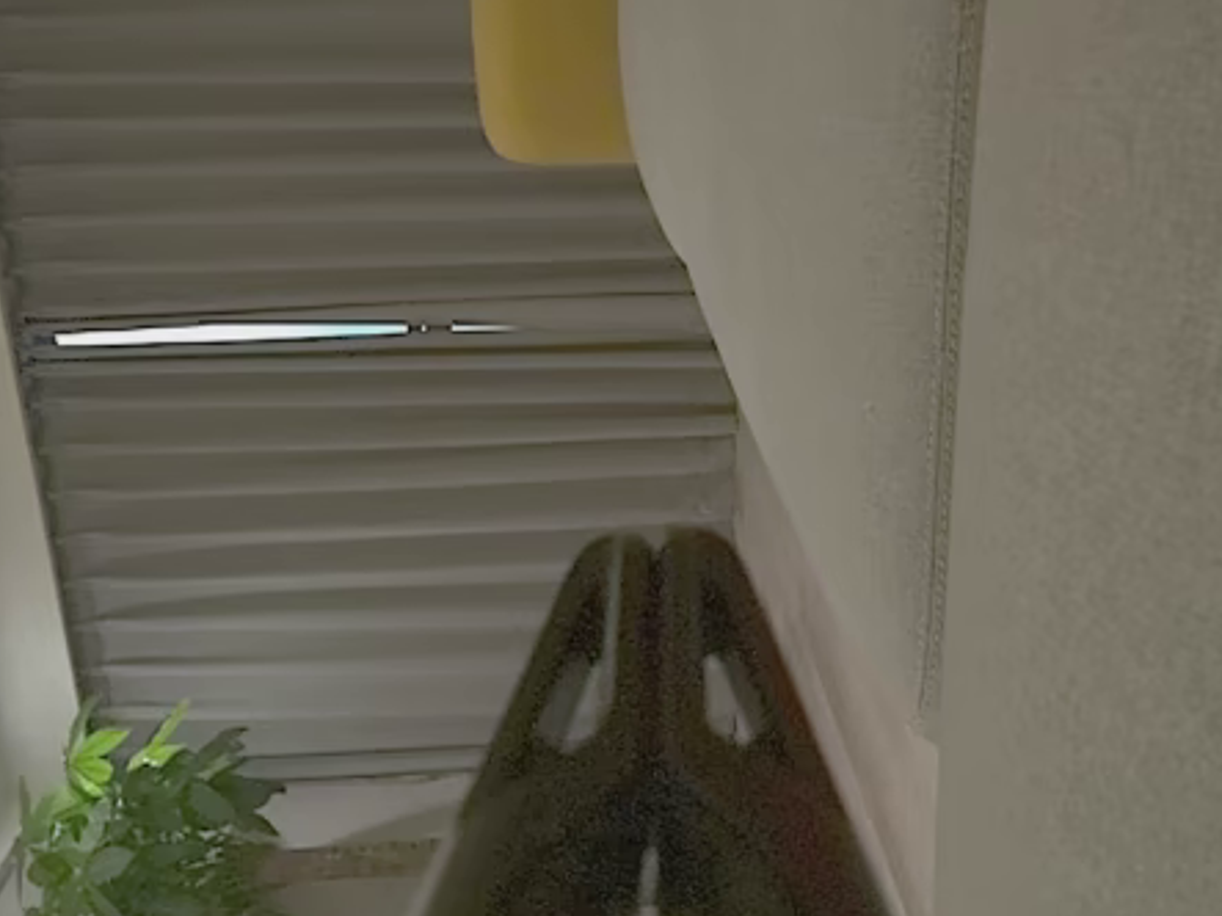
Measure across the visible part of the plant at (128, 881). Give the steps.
True size ~ 58.3 cm
Opposite edges: (20, 892), (264, 868)
Apparent size = sqrt((264 - 20)**2 + (892 - 868)**2) = 245 px
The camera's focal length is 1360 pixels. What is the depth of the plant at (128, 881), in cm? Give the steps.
Depth = focal length * true size / apparent size = 1360 * 58.3 / 245 = 323.6 cm
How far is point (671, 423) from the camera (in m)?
3.893
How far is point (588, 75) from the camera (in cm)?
271.6
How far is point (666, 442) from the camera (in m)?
3.918
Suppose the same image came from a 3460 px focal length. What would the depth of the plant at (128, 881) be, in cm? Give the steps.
Depth = focal length * true size / apparent size = 3460 * 58.3 / 245 = 823.3 cm
